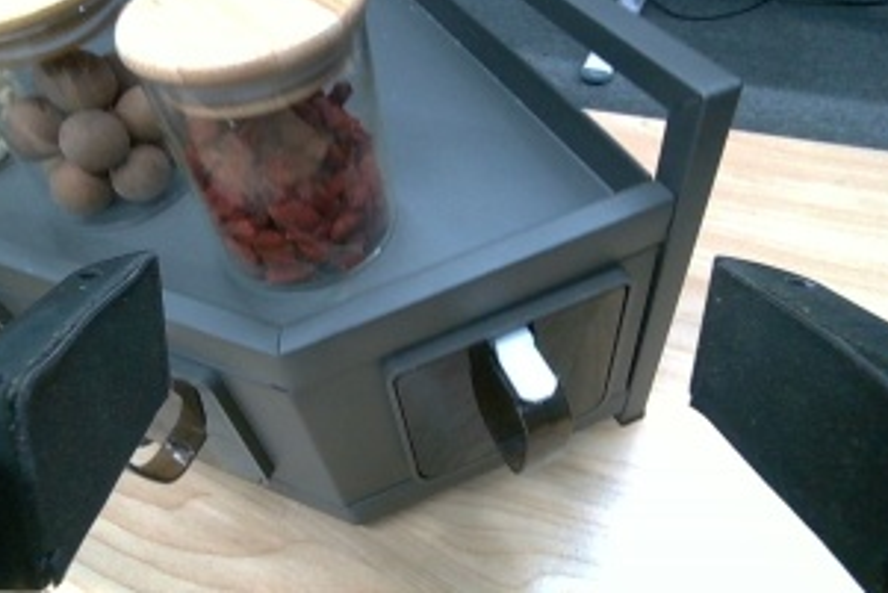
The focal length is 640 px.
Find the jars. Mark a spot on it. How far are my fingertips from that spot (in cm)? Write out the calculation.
Where the fingertips would meet: pixel (425, 277), depth ≈ 11.2 cm
Jars: pixel (266, 107), depth ≈ 15.3 cm
Forward = object depth − fingertip depth = 15.3 − 11.2 = 4.1 cm
Right of the fingertips ≈ -3.4 cm
Down from the fingertips ≈ -3.8 cm
Total distance = √(forward² + right² + down²) = √(4.1² + (-3.4)² + (-3.8)²) = 6.5 cm
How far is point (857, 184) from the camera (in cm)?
36.0
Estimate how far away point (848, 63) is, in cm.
143.2
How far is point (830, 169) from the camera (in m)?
0.370
